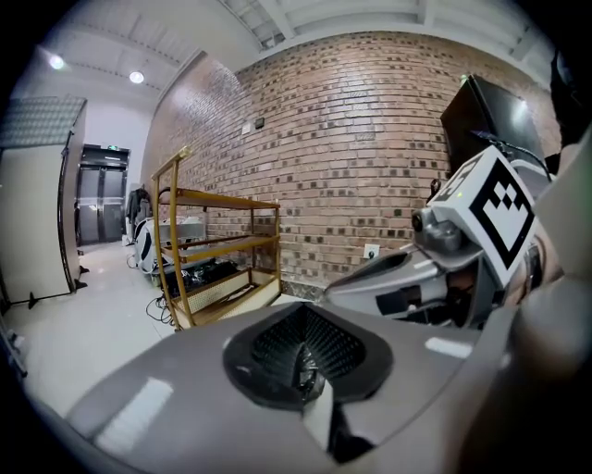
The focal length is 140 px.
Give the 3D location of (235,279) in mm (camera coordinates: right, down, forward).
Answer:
(-461, 317, 929)

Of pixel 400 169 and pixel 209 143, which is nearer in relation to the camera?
pixel 400 169

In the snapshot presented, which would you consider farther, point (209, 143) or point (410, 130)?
point (209, 143)

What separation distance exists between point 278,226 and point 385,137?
901 millimetres

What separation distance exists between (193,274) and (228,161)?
42.73 inches

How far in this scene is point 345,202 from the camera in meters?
0.813

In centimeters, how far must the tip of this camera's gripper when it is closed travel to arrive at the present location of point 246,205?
75.8

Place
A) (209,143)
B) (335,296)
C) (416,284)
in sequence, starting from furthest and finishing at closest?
(209,143), (335,296), (416,284)

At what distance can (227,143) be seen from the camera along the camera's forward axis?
1136 millimetres

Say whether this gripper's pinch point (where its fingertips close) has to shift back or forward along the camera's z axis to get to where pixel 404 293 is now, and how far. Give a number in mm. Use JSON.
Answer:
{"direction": "back", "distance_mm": 26}

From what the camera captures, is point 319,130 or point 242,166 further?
point 242,166

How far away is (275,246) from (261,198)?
0.388m

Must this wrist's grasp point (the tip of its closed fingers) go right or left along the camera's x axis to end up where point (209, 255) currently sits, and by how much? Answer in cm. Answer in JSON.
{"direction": "left", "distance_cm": 33.6}

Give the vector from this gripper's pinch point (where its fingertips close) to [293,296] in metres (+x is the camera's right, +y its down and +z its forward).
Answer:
(-0.053, 0.408, 0.883)

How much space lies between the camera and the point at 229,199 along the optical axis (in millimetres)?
533

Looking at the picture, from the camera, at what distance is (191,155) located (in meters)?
1.408

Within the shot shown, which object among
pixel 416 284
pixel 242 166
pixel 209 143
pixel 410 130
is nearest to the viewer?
pixel 416 284

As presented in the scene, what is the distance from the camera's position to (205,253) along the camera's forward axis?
445 millimetres

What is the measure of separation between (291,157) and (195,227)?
3.552ft

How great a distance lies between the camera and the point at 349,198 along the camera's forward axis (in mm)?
802

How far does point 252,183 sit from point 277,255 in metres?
0.600

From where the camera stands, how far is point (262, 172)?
101.3 centimetres

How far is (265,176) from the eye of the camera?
1006mm

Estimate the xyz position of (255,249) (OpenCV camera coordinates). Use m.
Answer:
(-0.358, 0.118, 1.108)

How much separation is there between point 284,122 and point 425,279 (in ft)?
4.024

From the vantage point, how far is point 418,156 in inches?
24.07

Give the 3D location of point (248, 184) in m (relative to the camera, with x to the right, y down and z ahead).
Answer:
(-0.421, -0.414, 1.075)
